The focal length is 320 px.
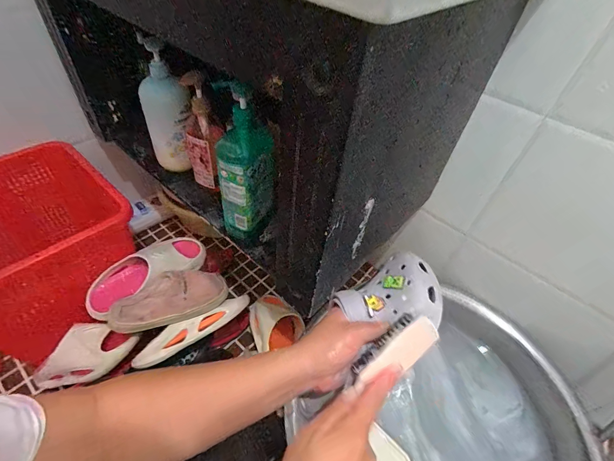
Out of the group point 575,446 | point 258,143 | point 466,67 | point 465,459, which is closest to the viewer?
point 258,143

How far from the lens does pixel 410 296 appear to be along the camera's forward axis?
37.0 cm

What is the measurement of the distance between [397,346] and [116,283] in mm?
653

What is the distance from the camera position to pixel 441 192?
74.7 centimetres

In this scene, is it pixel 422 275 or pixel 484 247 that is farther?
pixel 484 247

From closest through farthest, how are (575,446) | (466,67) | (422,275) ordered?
(422,275)
(466,67)
(575,446)

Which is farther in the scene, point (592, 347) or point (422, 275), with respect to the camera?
point (592, 347)

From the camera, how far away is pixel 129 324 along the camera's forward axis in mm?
633

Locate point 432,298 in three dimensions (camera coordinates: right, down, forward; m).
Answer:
(0.144, 0.078, 0.365)

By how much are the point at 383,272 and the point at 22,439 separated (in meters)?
0.37

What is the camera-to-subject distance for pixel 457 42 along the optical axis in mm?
505

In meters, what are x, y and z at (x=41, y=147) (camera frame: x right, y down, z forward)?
(-0.646, -0.202, 0.777)

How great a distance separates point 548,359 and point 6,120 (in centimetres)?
144.3

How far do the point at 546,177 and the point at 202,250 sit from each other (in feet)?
2.52

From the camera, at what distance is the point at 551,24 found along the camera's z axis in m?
0.48

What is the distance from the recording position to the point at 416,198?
765 mm

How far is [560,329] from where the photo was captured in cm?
70.2

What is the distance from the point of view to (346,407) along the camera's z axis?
0.976 ft

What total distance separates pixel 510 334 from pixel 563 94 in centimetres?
49.3

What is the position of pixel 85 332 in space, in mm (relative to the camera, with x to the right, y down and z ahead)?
(-468, 216, 674)

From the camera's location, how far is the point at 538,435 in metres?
0.65

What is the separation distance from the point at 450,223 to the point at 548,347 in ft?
1.16

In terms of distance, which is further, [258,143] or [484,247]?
[484,247]
